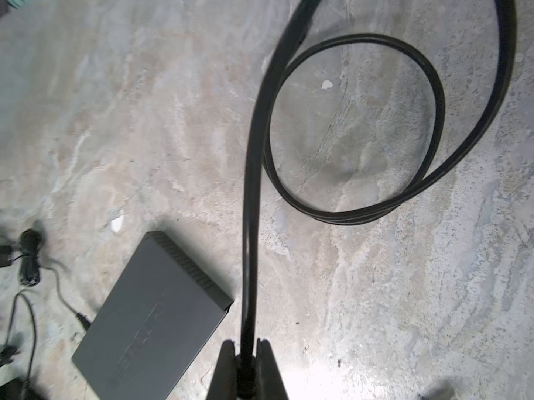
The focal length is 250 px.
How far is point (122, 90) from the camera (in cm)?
27.7
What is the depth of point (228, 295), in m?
0.23
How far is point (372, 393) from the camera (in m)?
0.19
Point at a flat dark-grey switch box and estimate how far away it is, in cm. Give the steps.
Pixel: (155, 327)
Edge pixels: (98, 396), (194, 262)
Span in the image = sqrt((194 - 98)^2 + (396 - 262)^2) = 165 px
Physical span ≈ 16.1 cm
Depth = focal length * physical span / span in the image = 250 * 16.1 / 165 = 24.4 cm
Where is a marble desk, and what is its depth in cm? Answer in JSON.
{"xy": [418, 300], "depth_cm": 18.4}
